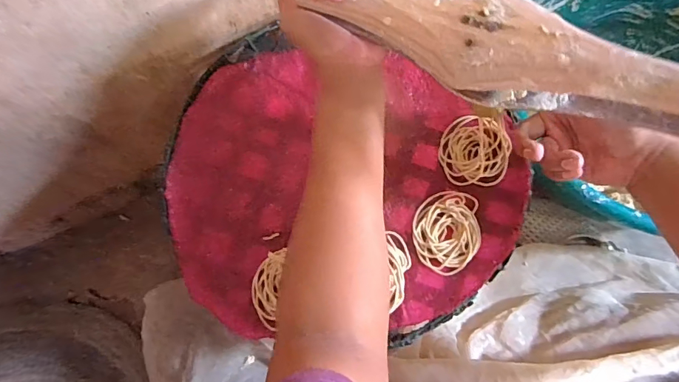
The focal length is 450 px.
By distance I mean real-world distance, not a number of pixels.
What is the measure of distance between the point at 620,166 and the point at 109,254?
72.0 cm

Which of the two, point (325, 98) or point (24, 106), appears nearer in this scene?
point (325, 98)

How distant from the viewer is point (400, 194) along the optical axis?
45.1 centimetres

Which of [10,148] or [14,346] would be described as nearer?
[10,148]

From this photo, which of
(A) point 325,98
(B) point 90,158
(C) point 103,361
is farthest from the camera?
(C) point 103,361

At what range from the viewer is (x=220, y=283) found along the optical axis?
42.5 cm

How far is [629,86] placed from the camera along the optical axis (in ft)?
0.851

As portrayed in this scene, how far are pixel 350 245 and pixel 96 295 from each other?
565 millimetres

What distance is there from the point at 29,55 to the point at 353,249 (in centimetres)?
35.8

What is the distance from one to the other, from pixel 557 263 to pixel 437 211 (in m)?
0.254

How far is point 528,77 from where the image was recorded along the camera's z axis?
28.4 cm

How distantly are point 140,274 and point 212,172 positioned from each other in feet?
1.182

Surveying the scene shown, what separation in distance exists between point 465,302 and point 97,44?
432 millimetres

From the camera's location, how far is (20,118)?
493 mm

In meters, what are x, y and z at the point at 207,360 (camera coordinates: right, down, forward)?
(-0.151, 0.194, 0.518)

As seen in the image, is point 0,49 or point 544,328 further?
point 544,328

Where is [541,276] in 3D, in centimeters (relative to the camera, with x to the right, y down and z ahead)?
(26.3, 11.1, 58.6)

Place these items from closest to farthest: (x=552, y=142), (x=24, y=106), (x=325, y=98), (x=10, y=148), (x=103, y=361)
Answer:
(x=325, y=98), (x=552, y=142), (x=24, y=106), (x=10, y=148), (x=103, y=361)

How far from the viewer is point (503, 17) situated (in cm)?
29.1

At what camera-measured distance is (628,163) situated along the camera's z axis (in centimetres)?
36.5

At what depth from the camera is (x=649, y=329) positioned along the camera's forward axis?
46.0cm

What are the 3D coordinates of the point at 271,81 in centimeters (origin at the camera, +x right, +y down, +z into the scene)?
(-7.3, -11.7, 48.6)

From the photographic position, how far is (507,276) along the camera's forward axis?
584 mm
